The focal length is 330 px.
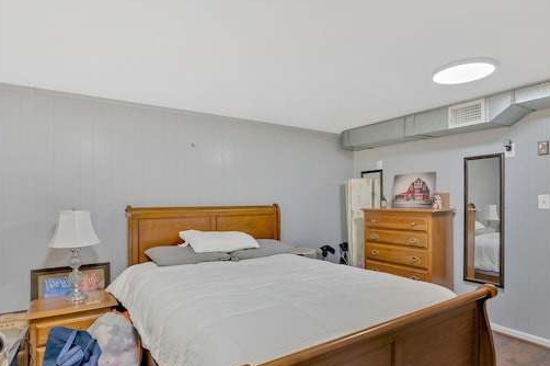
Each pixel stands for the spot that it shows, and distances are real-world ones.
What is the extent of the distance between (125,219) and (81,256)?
0.48 metres

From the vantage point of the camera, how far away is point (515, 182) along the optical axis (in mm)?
3123

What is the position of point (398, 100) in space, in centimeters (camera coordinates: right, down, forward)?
(116, -77, 318)

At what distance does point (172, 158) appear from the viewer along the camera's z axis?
11.1ft

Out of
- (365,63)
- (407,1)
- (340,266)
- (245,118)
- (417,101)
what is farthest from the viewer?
(245,118)

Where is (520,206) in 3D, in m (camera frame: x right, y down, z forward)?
(2.27, 0.22, 3.07)

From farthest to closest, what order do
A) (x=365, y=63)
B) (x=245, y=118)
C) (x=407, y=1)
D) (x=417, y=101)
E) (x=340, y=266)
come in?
(x=245, y=118)
(x=417, y=101)
(x=340, y=266)
(x=365, y=63)
(x=407, y=1)

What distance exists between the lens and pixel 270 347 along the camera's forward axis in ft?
4.24

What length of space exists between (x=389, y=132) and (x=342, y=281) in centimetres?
227

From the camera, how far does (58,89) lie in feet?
9.04

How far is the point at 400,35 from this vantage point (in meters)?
1.91

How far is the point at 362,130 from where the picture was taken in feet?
14.1

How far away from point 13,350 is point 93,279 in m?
1.50

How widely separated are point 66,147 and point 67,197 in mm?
430

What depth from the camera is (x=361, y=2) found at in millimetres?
1602

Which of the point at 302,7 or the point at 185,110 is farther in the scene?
the point at 185,110

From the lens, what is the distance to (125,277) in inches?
107

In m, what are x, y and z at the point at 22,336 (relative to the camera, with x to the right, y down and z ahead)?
(-1.22, 0.74, 1.56)

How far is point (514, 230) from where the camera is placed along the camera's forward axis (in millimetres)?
3119

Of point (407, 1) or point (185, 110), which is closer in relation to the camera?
point (407, 1)

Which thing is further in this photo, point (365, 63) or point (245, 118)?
point (245, 118)

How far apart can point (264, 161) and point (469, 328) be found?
2.70 metres

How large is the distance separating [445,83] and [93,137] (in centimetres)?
296
